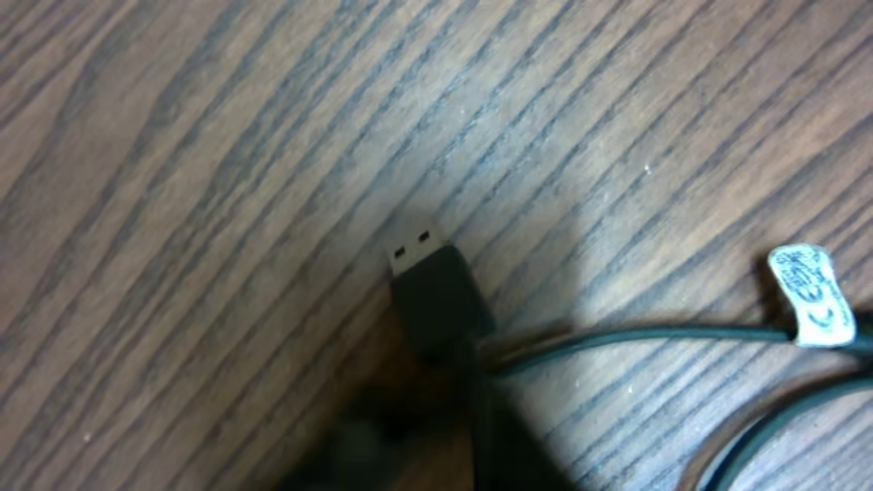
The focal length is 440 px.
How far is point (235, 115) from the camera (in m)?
0.100
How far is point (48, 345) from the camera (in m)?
0.104
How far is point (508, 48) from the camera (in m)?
0.096
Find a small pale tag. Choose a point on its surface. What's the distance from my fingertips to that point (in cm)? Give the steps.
Where the fingertips would meet: at (433, 403), depth ≈ 9.5 cm
Small pale tag: at (801, 265), depth ≈ 8.6 cm
Ahead = object depth - fingertip depth = 8.6 - 9.5 = -0.9 cm
Right of the fingertips ≈ 7.2 cm
Down from the fingertips ≈ -3.0 cm
Straight-line distance = sqrt(ahead^2 + right^2 + down^2) = sqrt((-0.9)^2 + 7.2^2 + (-3.0)^2) = 7.9 cm
